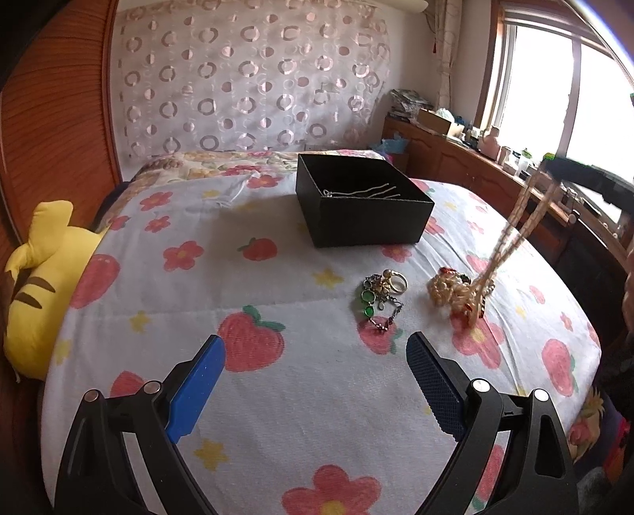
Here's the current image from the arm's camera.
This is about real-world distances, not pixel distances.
Operator: Could you work out the distance between the point at <435, 376> and the point at <216, 72>?
Robot: approximately 211.8 cm
Operator: Can you measure the point at <392, 71> to the point at <380, 253>?
Robot: approximately 231.3 cm
Operator: For my depth test, please say which of the point at <367, 115> and the point at <435, 376> is the farther object.
Robot: the point at <367, 115>
